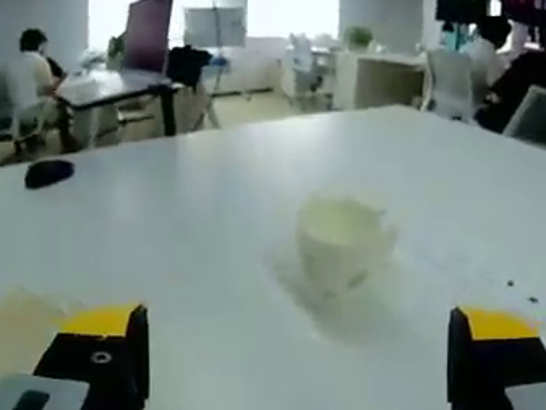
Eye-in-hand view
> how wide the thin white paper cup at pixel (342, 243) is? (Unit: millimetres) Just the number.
81
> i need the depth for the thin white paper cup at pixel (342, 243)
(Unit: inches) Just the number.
10.5
